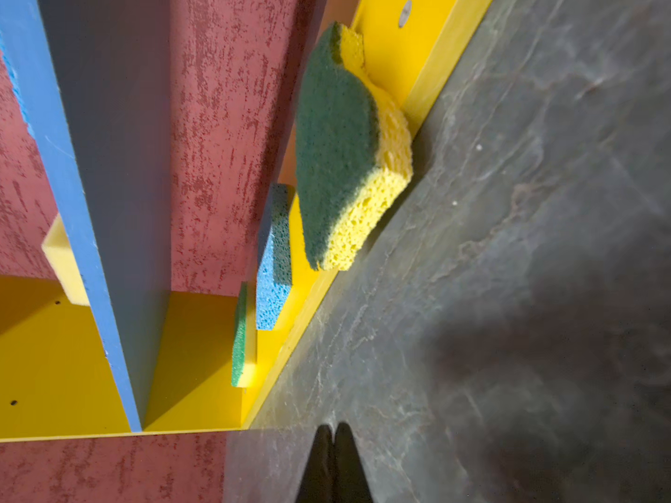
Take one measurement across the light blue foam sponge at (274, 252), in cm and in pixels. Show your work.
Real size ≈ 13.5 cm
Edges: (271, 329), (278, 184)
Size in pixels = √((278 - 271)² + (329 - 184)²) = 145 px
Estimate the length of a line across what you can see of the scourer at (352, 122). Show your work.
Real size ≈ 11.7 cm
Edges: (350, 30), (356, 254)
Size in pixels = √((356 - 350)² + (254 - 30)²) = 224 px
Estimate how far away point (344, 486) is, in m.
0.07
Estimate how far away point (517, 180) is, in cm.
8.9
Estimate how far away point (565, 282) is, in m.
0.07
